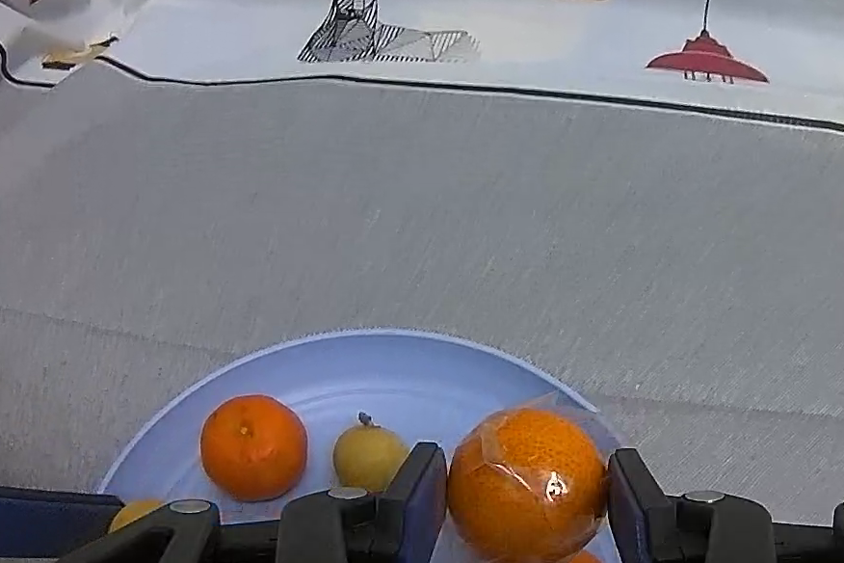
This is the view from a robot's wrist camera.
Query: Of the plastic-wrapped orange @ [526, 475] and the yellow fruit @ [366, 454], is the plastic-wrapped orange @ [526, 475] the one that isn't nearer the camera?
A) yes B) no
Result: B) no
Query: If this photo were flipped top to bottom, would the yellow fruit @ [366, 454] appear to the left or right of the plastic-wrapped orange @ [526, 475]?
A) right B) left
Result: B) left
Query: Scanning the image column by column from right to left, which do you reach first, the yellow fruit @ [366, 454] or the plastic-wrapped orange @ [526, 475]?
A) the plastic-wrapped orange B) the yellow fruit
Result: A) the plastic-wrapped orange
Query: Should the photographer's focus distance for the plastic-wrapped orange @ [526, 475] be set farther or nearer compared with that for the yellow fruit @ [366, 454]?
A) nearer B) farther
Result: A) nearer
